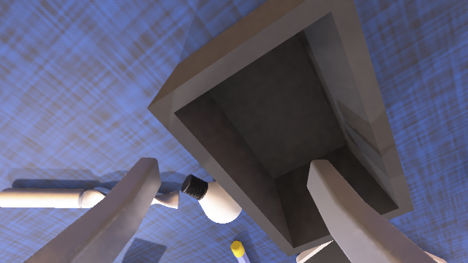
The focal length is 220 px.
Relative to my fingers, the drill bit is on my left.
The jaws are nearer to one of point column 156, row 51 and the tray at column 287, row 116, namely the tray.
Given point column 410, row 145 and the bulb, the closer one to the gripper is the bulb.
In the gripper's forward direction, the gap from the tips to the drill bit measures 27 millimetres.
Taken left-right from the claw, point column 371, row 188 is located 66 millimetres right.
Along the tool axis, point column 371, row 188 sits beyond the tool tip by 6 millimetres.
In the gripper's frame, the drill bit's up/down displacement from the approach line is 37 millimetres down.
